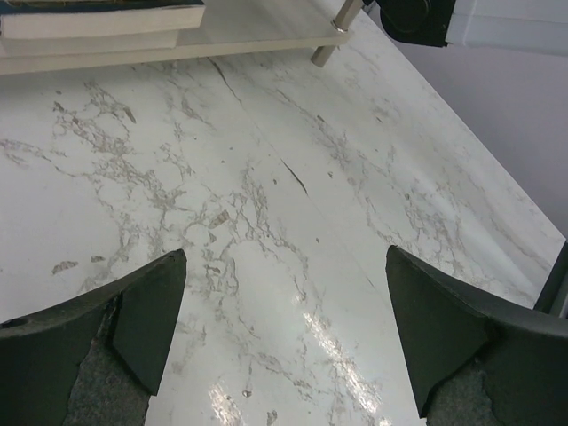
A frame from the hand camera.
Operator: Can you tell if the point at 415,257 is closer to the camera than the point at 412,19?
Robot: yes
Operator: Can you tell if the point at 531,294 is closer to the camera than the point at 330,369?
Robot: no
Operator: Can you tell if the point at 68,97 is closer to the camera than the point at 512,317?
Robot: no
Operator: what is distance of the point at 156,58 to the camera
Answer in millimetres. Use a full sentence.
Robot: The camera is separated from the point at 156,58 by 314 millimetres.
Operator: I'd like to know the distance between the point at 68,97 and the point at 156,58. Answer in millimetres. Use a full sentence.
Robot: distance from the point at 68,97 to the point at 156,58 is roughly 89 millimetres
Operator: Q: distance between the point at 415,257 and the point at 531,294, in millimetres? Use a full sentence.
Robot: The distance from the point at 415,257 to the point at 531,294 is 499 millimetres.
